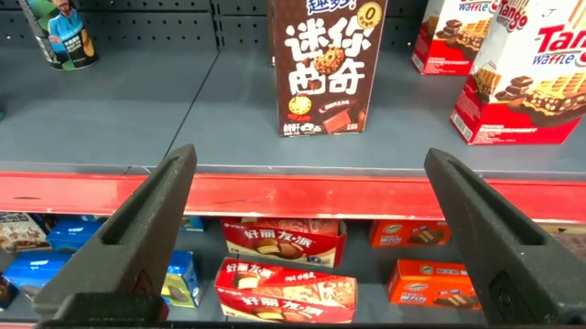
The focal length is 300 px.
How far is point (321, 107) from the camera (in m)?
0.289
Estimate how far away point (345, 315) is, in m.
0.477
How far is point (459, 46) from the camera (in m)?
0.380
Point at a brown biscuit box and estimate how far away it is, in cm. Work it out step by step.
Position in the image: (326, 63)
Edges: (276, 68), (374, 68)
Size in the image = 374 − 276 = 98 px
Actual size ≈ 8.8 cm
Distance = focal length × actual size ÷ size in the image = 300 × 8.8 ÷ 98 = 26.9 cm
